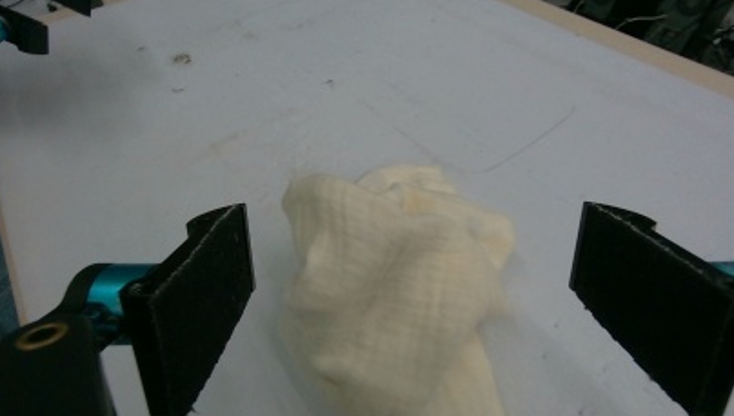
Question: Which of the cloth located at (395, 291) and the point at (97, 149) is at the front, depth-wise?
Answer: the cloth located at (395, 291)

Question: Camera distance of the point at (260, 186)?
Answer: 27.6 centimeters

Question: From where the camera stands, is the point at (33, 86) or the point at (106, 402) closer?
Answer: the point at (106, 402)

